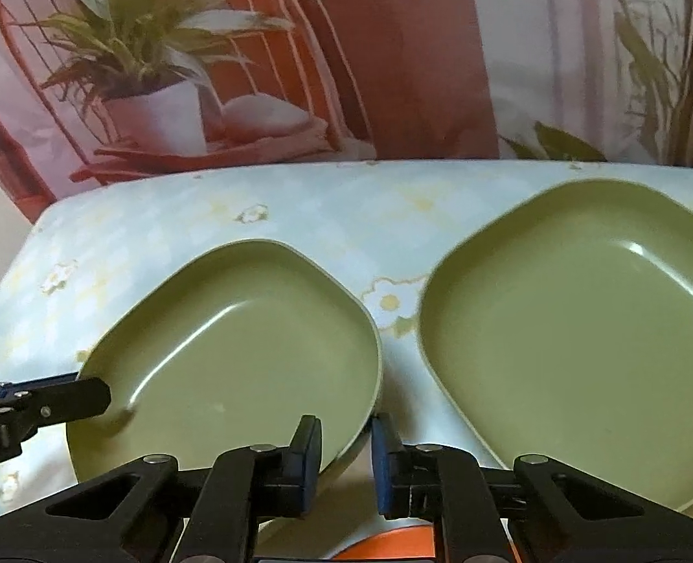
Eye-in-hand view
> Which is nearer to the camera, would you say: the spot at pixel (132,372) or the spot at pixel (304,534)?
The spot at pixel (304,534)
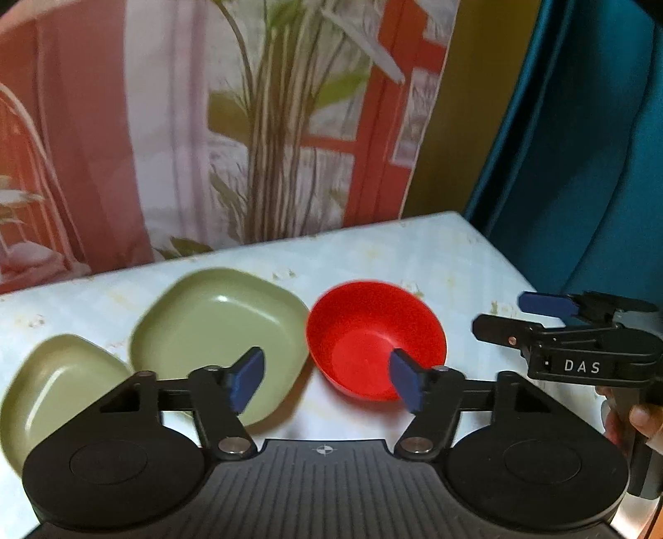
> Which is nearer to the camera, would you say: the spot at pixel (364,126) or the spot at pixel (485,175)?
The spot at pixel (364,126)
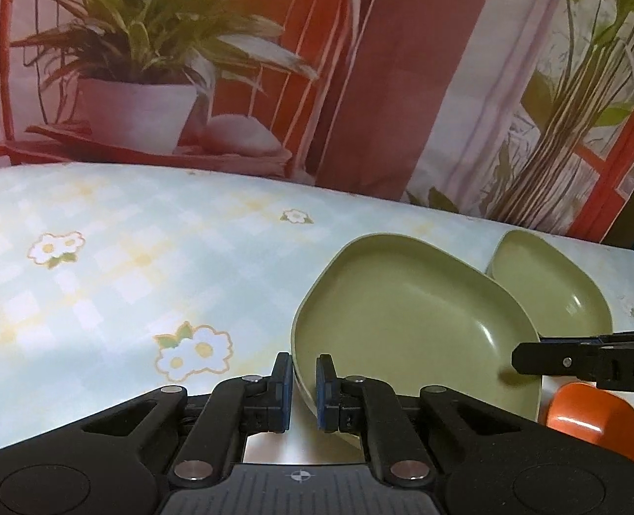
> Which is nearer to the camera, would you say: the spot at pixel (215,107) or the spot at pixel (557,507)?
The spot at pixel (557,507)
